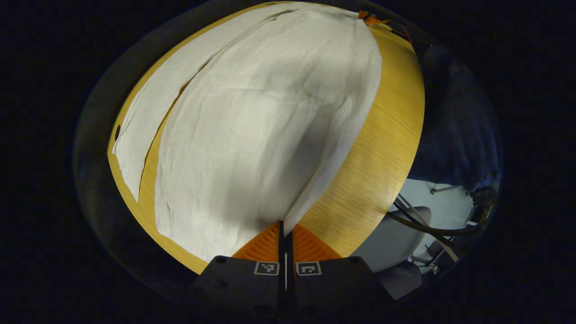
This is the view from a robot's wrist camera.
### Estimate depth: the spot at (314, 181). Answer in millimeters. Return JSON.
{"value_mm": 155}

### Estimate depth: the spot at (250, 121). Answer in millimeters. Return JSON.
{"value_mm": 164}

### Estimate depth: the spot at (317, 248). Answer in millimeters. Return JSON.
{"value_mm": 94}

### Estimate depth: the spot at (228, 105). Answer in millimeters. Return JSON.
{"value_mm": 167}

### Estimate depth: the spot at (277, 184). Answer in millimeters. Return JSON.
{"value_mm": 165}

